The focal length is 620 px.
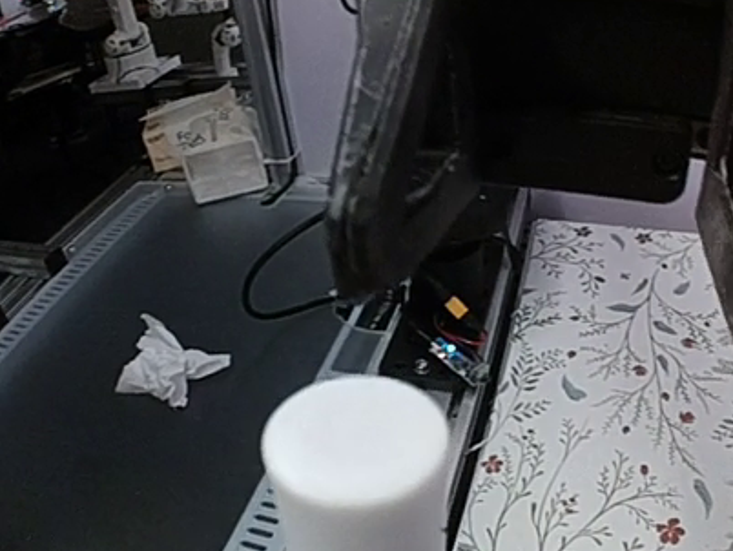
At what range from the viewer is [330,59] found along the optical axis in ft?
2.194

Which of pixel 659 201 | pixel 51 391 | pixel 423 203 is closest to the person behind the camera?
pixel 423 203

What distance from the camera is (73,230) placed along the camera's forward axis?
0.758m

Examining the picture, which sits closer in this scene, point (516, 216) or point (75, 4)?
point (516, 216)

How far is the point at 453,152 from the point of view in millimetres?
120

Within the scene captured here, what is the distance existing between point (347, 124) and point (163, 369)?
0.442m

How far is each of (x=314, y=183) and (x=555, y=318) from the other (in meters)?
0.363

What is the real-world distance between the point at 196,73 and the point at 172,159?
41.5cm

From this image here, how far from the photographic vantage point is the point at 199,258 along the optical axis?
2.156ft

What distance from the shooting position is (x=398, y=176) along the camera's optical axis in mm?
77

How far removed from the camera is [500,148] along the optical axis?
0.134 m

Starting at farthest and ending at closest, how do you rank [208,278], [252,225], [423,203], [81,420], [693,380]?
[252,225]
[208,278]
[81,420]
[693,380]
[423,203]

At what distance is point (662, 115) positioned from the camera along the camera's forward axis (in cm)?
12.0

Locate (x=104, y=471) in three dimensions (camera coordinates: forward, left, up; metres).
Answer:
(0.432, 0.200, -0.150)

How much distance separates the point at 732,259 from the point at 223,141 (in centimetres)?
70.6

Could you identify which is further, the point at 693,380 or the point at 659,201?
the point at 693,380

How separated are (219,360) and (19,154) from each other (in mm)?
3149

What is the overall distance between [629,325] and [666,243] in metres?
0.136

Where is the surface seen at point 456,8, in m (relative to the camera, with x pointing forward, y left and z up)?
(0.106, -0.016, 0.049)

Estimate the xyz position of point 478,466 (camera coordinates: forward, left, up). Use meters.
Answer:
(0.404, -0.076, -0.129)

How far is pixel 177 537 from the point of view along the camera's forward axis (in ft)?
1.248

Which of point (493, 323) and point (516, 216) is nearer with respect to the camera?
point (493, 323)

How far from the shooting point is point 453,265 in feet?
1.575
